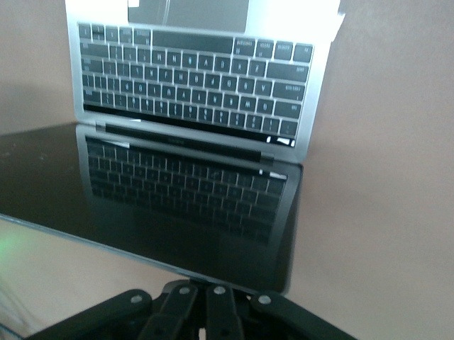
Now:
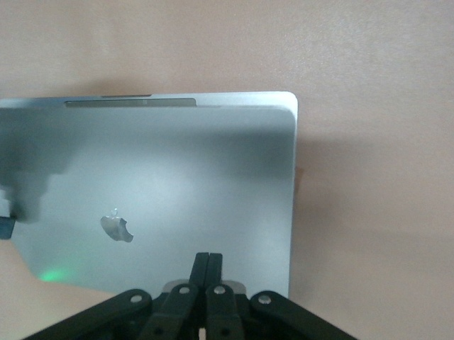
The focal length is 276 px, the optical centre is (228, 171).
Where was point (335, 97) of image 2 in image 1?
out of view
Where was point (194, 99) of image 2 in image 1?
out of view
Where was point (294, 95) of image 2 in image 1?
out of view
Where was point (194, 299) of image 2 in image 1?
on the gripper
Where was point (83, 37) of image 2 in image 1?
out of view
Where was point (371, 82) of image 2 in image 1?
out of view
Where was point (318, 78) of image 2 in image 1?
out of view
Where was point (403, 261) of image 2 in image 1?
[420, 111]
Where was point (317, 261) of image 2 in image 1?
[342, 108]
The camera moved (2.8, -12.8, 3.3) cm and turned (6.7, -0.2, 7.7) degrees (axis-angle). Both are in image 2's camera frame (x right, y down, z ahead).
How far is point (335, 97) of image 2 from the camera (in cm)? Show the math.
Match in image 1: out of view, so can't triangulate
Estimated depth: about 21.6 cm
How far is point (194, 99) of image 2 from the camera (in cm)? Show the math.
Match in image 1: out of view, so can't triangulate
Estimated depth: about 23.5 cm
